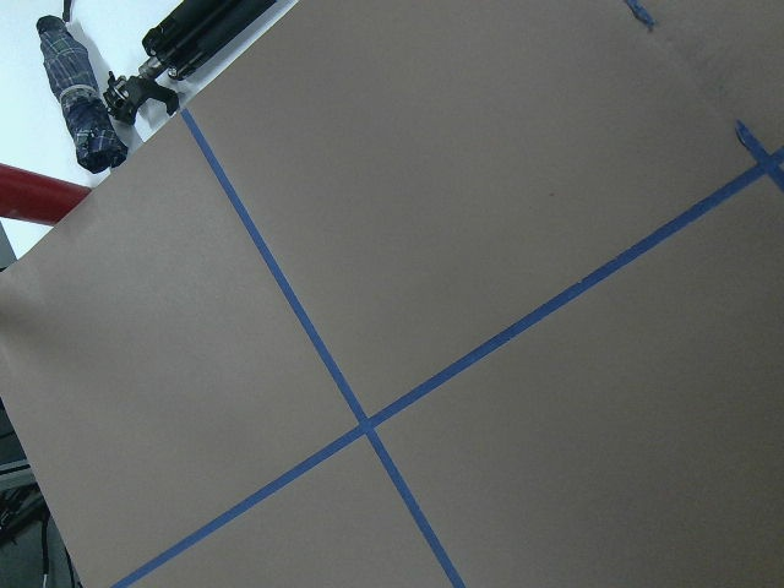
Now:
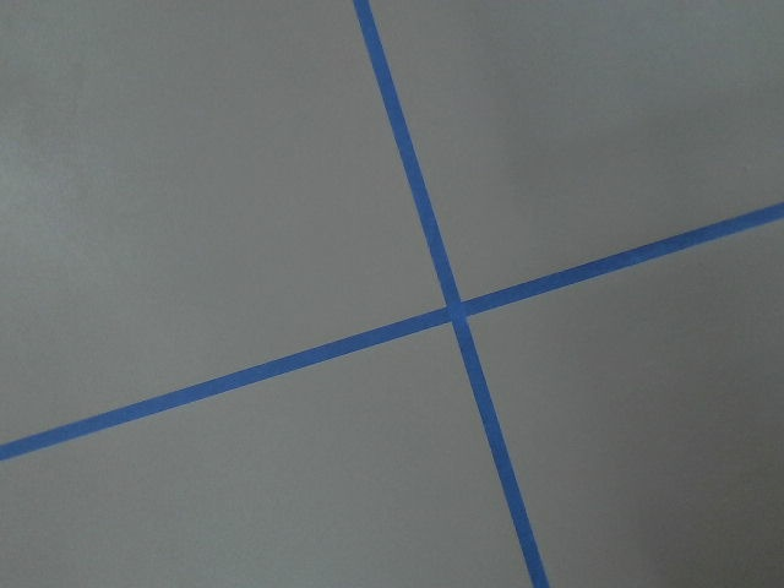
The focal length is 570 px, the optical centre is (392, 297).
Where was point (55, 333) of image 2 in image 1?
[152, 494]
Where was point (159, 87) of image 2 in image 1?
[168, 330]
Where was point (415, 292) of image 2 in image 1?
[339, 419]
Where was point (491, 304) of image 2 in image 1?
[388, 415]
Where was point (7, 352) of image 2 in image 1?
[131, 511]
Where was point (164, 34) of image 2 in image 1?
[163, 298]
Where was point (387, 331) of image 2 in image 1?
[329, 449]
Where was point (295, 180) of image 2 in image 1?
[253, 365]
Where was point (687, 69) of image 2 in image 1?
[471, 215]
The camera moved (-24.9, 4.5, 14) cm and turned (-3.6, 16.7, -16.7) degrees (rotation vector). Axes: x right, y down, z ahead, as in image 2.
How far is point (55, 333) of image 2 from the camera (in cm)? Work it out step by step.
In image 1: (152, 494)
Lens distortion: small
Without the rotation = (152, 494) rotated by (3.6, -16.7, 16.7) degrees = (-124, 373)
Shift in x = -124 - 55 = -179 px
Pixels from centre = -124 - 392 = -516 px
Depth = (focal length · move right - pixels from centre · move ahead) / shift = (570 · (-24.9) - (-516) · 14) / (-179) = (-14193 - (-7224)) / (-179) = -6969 / (-179) = 38.9 cm
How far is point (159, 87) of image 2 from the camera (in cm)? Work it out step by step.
In image 1: (168, 330)
Lens distortion: small
Without the rotation = (168, 330) rotated by (3.6, -16.7, 16.7) degrees = (-48, 192)
Shift in x = -48 - 159 = -207 px
Pixels from centre = -48 - 392 = -440 px
Depth = (focal length · move right - pixels from centre · move ahead) / shift = (570 · (-24.9) - (-440) · 14) / (-207) = (-14193 - (-6160)) / (-207) = -8033 / (-207) = 38.8 cm
